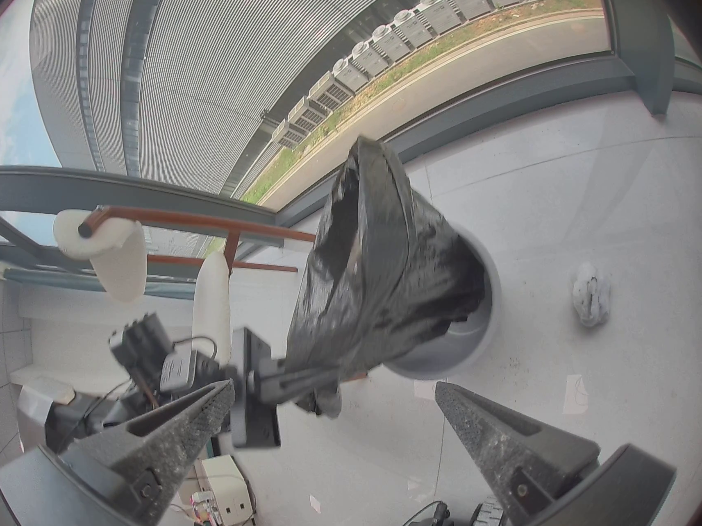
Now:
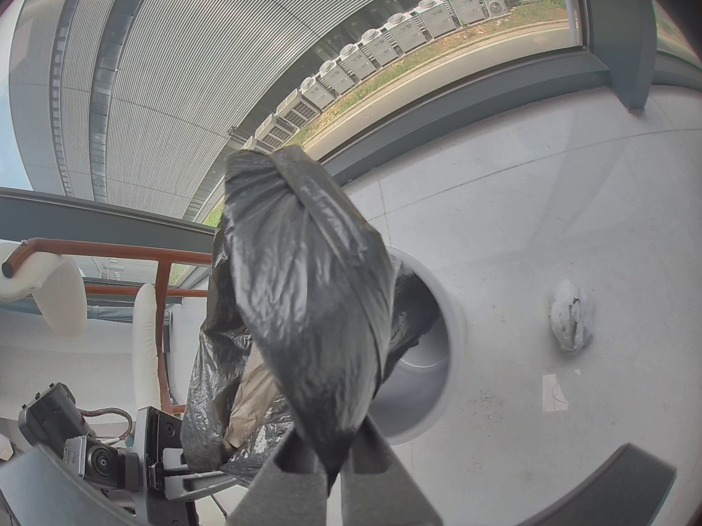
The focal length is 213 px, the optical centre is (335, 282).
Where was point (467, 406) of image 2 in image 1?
[498, 372]
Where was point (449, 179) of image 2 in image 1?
[490, 168]
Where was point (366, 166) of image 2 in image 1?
[415, 153]
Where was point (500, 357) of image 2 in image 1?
[529, 328]
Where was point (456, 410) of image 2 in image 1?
[487, 374]
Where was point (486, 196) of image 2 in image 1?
[522, 186]
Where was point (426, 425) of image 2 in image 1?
[472, 360]
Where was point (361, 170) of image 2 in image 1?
[409, 157]
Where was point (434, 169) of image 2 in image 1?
[476, 159]
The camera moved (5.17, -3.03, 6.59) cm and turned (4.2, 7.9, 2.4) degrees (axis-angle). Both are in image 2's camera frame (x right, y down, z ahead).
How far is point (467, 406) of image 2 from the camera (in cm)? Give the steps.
Match in image 1: (498, 372)
Lens distortion: too large to triangulate
Depth by eye ≈ 32.1 cm
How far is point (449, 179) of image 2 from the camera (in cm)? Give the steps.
Match in image 1: (490, 168)
Lens distortion: too large to triangulate
Depth by eye ≈ 38.9 cm
